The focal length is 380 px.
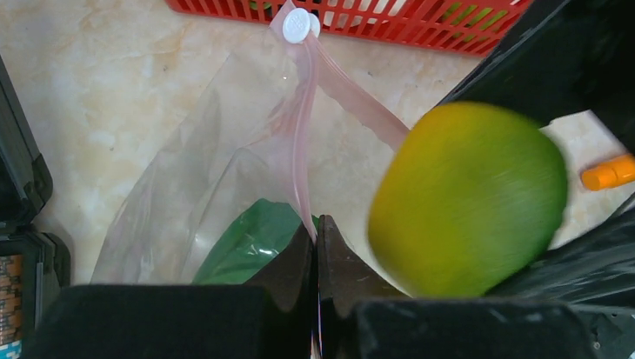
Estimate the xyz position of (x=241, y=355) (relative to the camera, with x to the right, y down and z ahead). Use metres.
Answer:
(-0.006, 0.014, 0.030)

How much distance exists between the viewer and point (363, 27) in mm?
388

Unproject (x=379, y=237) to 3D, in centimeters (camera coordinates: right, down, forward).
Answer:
(2.0, 1.8, 11.9)

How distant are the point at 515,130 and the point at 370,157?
11.93 inches

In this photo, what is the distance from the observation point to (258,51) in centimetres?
39.2

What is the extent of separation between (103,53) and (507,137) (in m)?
0.42

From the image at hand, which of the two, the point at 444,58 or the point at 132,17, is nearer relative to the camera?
the point at 132,17

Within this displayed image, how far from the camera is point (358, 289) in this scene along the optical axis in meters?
0.08

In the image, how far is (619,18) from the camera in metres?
0.13

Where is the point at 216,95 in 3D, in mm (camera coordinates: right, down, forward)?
(-104, -86, 384)

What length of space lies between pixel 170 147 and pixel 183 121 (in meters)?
0.03

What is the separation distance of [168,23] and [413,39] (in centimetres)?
26.8

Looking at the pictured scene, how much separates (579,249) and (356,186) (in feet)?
1.02

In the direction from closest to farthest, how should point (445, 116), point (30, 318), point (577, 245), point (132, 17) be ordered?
point (577, 245) < point (445, 116) < point (30, 318) < point (132, 17)

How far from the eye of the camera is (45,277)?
1.029ft

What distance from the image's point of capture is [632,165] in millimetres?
418

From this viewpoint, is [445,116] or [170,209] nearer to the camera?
[445,116]

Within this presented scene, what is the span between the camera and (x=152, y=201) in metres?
0.36

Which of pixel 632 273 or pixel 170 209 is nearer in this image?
pixel 632 273

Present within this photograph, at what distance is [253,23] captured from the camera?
0.42 metres

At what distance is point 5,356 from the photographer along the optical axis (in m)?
0.29

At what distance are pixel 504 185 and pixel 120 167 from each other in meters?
0.37

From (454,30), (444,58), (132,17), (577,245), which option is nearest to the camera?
(577,245)
